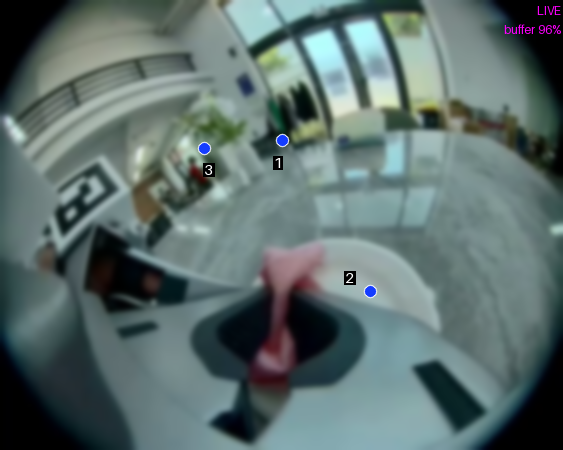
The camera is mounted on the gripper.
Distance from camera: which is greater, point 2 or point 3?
point 3
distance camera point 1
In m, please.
2.53
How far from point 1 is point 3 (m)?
2.06
